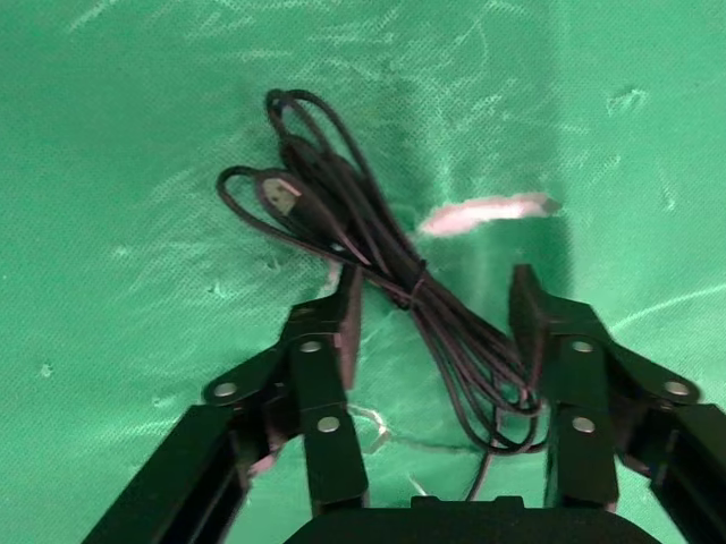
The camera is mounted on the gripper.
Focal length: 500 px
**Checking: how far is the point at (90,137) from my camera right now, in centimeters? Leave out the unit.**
14.3

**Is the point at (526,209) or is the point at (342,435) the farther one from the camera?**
point at (526,209)

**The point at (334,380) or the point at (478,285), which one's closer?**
point at (334,380)

